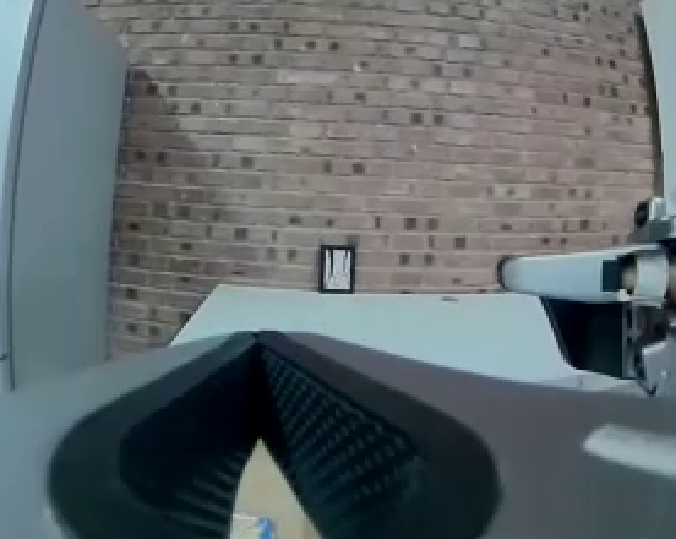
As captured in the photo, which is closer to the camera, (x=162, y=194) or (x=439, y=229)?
(x=162, y=194)

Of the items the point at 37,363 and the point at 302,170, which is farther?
the point at 302,170

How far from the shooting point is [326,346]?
0.117 metres

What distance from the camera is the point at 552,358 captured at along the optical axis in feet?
2.502

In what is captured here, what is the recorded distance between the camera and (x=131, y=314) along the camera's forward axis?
116.3 cm

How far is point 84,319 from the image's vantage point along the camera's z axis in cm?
92.7

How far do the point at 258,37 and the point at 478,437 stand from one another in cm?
127.7

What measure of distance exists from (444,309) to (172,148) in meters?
0.978

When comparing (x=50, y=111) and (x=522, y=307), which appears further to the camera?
(x=522, y=307)

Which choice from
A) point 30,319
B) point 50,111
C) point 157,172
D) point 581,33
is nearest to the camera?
point 50,111

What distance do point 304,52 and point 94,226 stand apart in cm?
87.5

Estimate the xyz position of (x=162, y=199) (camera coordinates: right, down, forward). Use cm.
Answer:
(-56.5, -20.9, 110.1)

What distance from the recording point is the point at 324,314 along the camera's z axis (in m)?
1.011

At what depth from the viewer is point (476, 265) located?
1.315 m

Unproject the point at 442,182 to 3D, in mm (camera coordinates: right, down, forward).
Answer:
(355, -277, 1238)

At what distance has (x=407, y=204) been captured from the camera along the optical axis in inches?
48.54

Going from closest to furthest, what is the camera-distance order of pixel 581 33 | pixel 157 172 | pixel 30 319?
pixel 30 319 < pixel 157 172 < pixel 581 33

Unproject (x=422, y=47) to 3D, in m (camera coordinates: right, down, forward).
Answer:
(0.325, -0.734, 1.137)

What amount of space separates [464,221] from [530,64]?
64.3 centimetres

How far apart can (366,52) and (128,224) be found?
39.33 inches

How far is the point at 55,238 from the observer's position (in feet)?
2.337

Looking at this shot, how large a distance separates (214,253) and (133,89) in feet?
2.074

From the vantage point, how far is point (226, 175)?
3.668 feet
